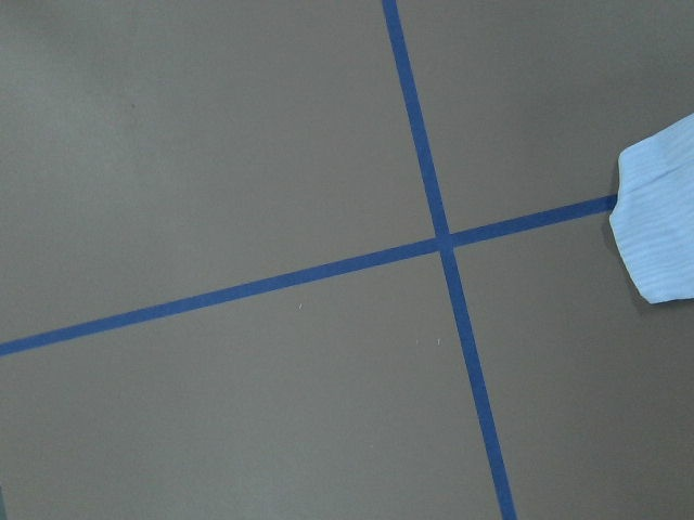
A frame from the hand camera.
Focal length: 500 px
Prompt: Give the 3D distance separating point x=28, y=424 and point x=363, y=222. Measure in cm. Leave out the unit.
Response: 31.9

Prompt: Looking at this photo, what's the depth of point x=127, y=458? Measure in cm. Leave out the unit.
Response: 39.7

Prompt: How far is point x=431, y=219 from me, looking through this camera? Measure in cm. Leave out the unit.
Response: 36.2

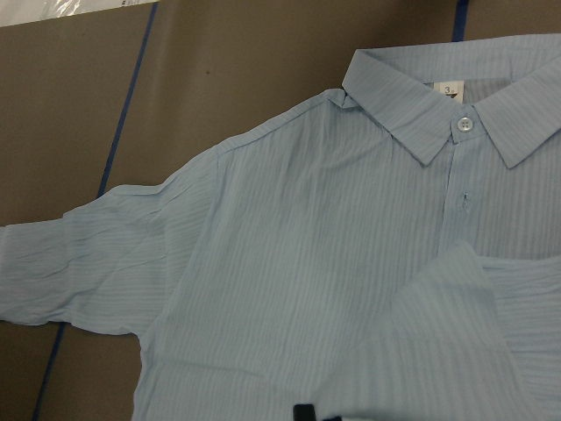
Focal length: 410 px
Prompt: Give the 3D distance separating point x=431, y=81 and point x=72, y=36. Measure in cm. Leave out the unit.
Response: 55.1

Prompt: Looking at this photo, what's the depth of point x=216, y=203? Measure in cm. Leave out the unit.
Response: 43.6

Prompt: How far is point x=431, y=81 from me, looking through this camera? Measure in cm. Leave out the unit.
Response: 37.1

